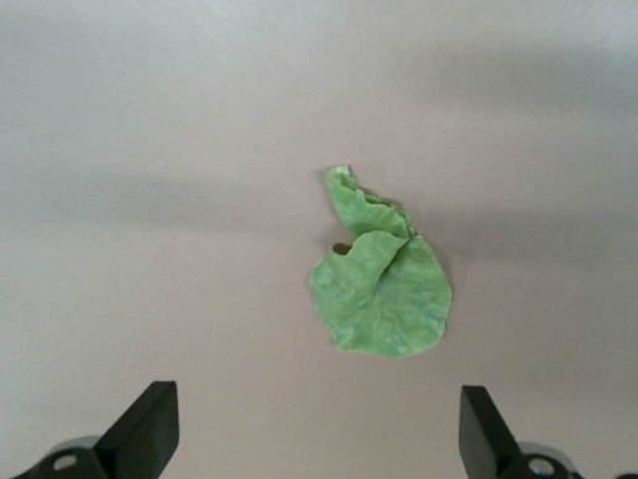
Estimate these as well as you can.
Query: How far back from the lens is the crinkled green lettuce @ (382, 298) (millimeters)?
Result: 353
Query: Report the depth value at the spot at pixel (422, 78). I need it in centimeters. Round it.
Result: 29
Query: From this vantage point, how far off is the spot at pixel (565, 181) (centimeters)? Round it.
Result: 30
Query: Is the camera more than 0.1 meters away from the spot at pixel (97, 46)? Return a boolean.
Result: true
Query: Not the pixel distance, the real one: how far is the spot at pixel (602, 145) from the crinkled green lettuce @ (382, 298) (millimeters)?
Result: 180
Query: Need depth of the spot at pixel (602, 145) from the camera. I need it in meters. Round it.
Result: 0.29
